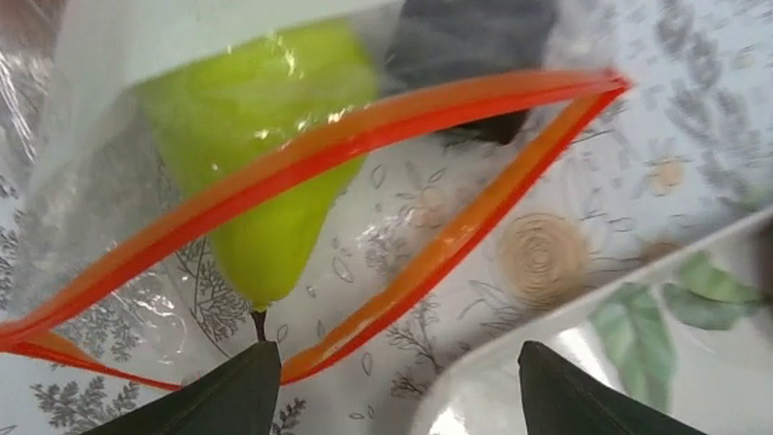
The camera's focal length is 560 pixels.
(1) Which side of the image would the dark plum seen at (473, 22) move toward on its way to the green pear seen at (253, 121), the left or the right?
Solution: left
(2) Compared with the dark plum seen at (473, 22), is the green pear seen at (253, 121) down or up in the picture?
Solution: down
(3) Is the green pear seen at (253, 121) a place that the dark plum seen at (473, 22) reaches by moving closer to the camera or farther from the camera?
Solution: closer
